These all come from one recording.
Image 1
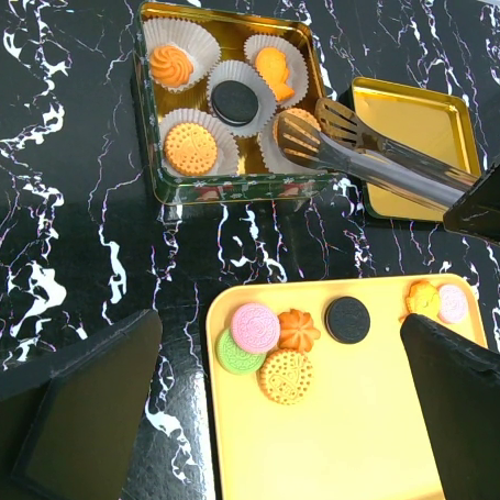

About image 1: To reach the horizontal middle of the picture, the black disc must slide left.
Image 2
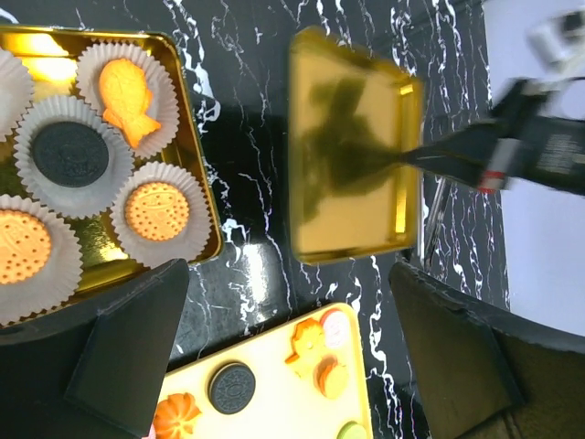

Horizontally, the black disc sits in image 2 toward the left.
